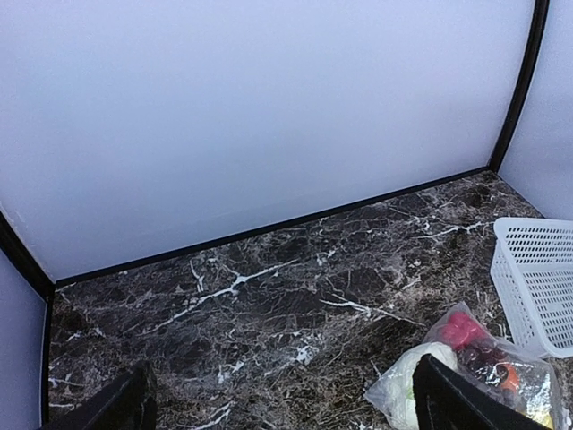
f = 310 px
Measured from the camera, the surface at (332, 184) is 0.60m away.
The distance from the camera to the surface at (514, 21) is 0.48m.
Measured from the camera, the surface at (252, 201) is 0.56m away.
From where the picture was taken, the surface at (232, 230) is about 0.58m away.
The distance between the lens and the surface at (543, 158) is 0.61m.
In camera coordinates, the surface at (499, 122) has a depth of 0.67m.
The distance from the camera to the surface at (530, 133) is 0.63m.
